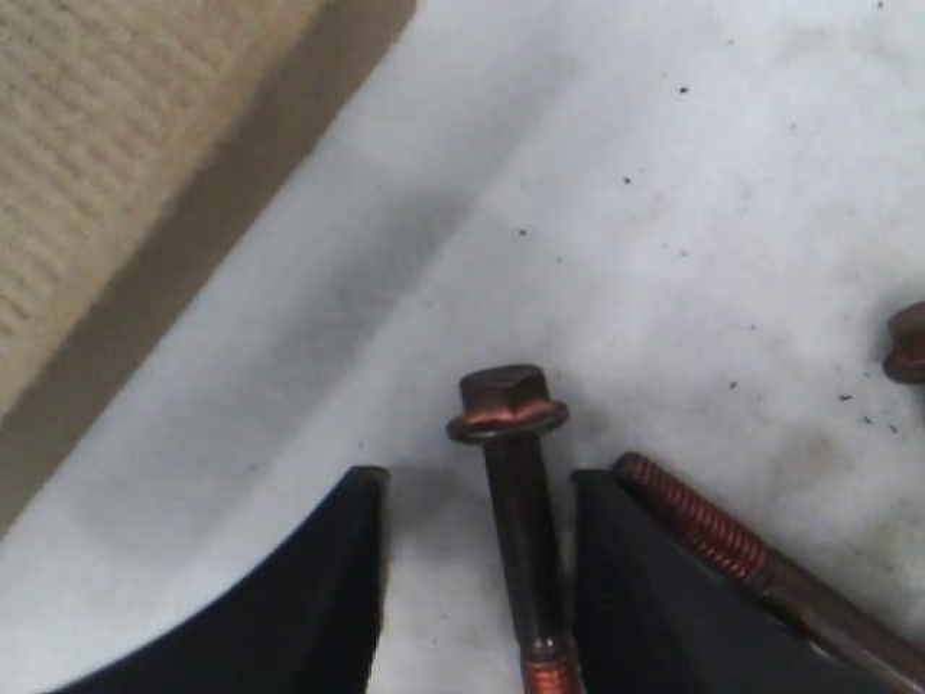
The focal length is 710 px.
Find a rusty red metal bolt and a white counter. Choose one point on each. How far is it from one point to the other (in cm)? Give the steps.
Rusty red metal bolt: pixel (518, 477), depth ≈ 11.8 cm
White counter: pixel (694, 216), depth ≈ 12.7 cm
Difference in the image plane ≈ 5.5 cm
Depth difference = 12.7 - 11.8 = 0.9 cm
Distance = √(difference in the image plane² + depth difference²) = √(5.5² + 0.9²) = 5.6 cm
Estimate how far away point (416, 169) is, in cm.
12.7
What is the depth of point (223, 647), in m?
0.07
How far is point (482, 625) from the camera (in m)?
0.13
